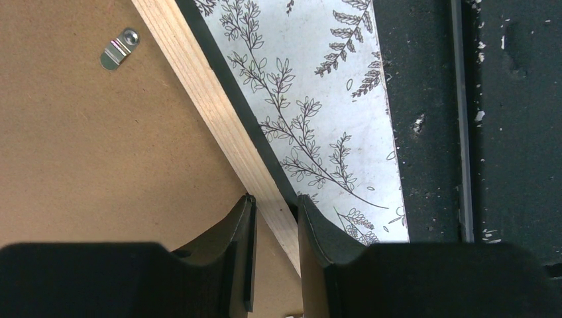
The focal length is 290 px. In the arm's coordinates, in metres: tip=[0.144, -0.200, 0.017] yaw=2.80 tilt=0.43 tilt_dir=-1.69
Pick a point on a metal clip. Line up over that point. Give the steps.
Metal clip: at (122, 46)
Where the gripper would land: (278, 197)
Offset right in the image ≈ -0.066 m
Offset up in the image ≈ 0.073 m
Image right, in the arm's axes = (cos(yaw), sin(yaw)) = (cos(2.80), sin(2.80)) = (-0.942, 0.335)
Image up, in the arm's axes = (-sin(yaw), cos(yaw)) = (-0.335, -0.942)
Move = offset right × image right + offset up × image up = -0.066 × (-0.942, 0.335) + 0.073 × (-0.335, -0.942) = (0.038, -0.091) m
Goal = tip + move = (0.144, -0.200) + (0.038, -0.091) = (0.182, -0.291) m
Length of the move = √(0.038² + (-0.091)²) = 0.099 m
Already lined up (within 0.02 m)? 0.099 ≥ 0.02, so no
